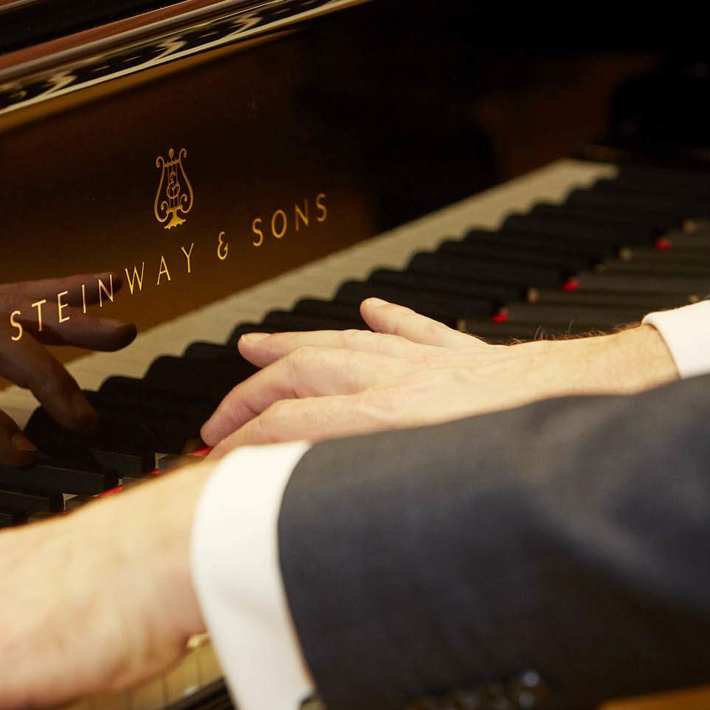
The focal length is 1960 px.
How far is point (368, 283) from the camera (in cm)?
101.9
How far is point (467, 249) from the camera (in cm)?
109.2
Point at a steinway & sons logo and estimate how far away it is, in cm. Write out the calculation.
Pixel: (173, 216)
Opposite edges: (8, 319), (323, 194)
Apparent size = √((323 − 8)² + (319 − 194)²) = 339 px
Real size ≈ 15.5 cm
Distance = focal length × real size / apparent size = 1960 × 15.5 / 339 = 89.6 cm
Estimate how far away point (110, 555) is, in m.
0.69
